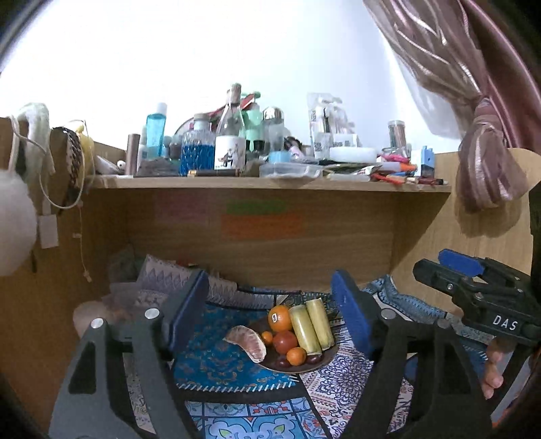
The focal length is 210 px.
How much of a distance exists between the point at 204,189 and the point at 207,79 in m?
0.305

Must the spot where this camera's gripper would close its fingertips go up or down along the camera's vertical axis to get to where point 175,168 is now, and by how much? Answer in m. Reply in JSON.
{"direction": "up", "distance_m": 0.116}

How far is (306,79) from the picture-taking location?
489 millimetres

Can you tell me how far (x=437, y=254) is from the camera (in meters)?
0.391

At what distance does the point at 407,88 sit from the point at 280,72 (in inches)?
16.61

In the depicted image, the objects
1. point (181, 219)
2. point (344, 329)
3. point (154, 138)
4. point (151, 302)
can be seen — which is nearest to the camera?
point (151, 302)

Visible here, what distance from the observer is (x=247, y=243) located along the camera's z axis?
1.700 ft

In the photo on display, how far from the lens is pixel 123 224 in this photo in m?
0.433

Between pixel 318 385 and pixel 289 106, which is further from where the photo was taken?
pixel 289 106

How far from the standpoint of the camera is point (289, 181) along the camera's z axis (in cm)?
29.1

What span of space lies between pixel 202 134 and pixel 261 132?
0.132 m

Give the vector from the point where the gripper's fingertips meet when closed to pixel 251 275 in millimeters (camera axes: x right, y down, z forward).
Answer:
(-51, 118, 401)

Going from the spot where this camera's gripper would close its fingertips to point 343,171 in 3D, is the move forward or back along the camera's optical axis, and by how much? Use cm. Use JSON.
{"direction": "forward", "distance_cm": 20.3}

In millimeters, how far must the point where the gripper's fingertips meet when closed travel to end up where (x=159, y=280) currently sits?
281

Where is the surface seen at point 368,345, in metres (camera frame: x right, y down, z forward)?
(0.037, 0.048, 0.061)

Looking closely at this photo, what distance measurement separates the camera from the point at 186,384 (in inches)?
9.42

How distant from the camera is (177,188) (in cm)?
47.2

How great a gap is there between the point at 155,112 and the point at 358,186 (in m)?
0.407

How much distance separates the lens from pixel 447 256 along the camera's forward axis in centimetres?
16.0

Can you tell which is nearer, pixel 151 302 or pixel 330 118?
pixel 151 302

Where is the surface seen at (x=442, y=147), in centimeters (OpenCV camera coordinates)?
(46.3, -18.9, 39.2)

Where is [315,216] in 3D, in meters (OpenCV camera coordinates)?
(0.117, -0.004, 0.534)

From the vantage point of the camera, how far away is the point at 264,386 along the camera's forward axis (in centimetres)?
26.3

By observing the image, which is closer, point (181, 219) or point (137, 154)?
point (137, 154)

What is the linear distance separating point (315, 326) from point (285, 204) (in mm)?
296

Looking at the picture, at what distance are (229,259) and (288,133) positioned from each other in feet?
1.186

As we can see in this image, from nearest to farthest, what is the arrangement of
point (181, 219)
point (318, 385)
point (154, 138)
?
point (318, 385) → point (154, 138) → point (181, 219)
